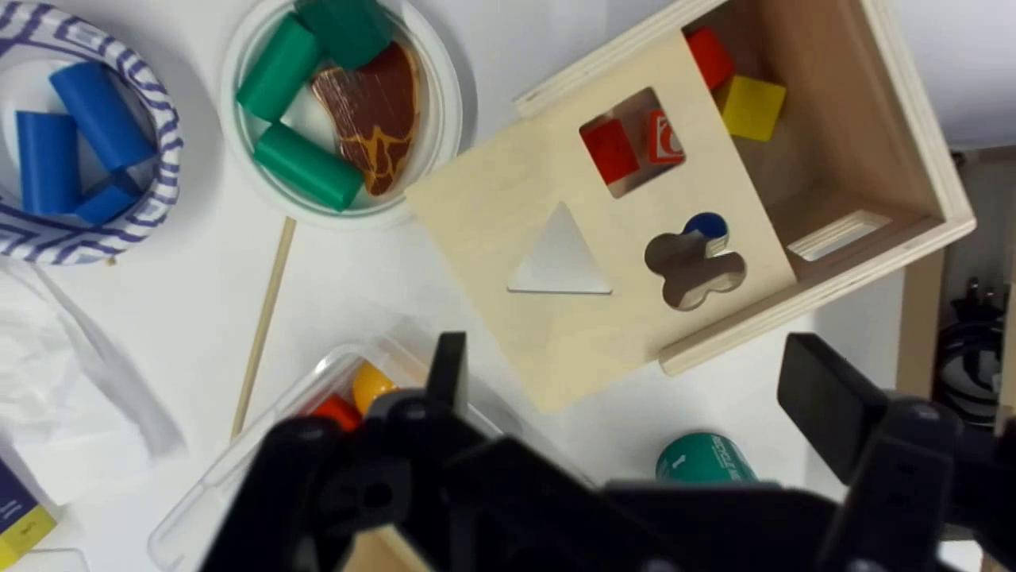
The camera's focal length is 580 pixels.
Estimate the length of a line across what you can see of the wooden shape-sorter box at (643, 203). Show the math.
Physical size ≈ 20.4 cm
Endpoints: (465, 288), (916, 74)
Apparent size = sqrt((916 - 465)^2 + (288 - 74)^2) = 499 px
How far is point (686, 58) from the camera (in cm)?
23.1
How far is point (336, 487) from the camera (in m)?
0.102
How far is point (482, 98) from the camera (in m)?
0.369
